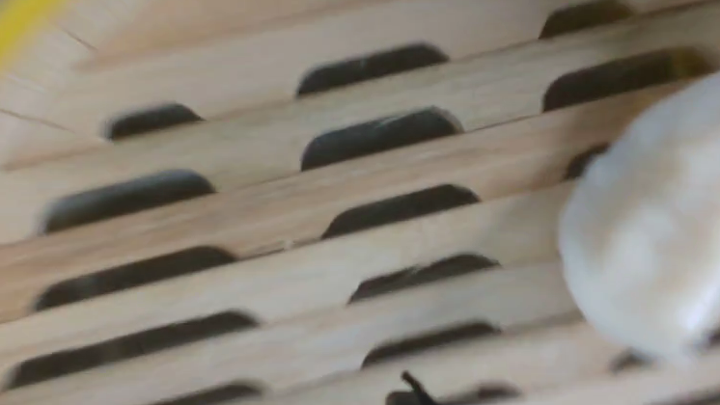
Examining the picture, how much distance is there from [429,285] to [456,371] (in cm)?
1.9

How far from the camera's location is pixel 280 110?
0.590 feet

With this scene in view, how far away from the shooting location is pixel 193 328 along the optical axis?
17.9 centimetres

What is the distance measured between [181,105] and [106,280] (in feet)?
0.127

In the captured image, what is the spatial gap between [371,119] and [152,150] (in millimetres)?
45

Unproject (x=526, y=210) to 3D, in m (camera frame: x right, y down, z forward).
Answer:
(0.035, 0.002, 0.184)

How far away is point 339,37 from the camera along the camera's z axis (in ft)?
0.592

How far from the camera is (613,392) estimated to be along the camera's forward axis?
0.186 meters

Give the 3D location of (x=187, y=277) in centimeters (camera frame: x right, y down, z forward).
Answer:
(-3.5, 1.5, 17.7)

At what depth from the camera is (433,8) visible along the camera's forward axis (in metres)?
0.182

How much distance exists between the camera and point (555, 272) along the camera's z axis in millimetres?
184

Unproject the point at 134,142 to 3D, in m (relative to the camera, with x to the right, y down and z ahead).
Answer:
(-0.046, -0.012, 0.176)

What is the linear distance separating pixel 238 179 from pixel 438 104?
44 mm

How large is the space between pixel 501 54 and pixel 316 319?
6.7 cm

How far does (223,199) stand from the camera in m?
0.178

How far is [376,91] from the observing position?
182 millimetres

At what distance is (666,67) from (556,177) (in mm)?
32

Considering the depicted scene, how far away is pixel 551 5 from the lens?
18.2 cm
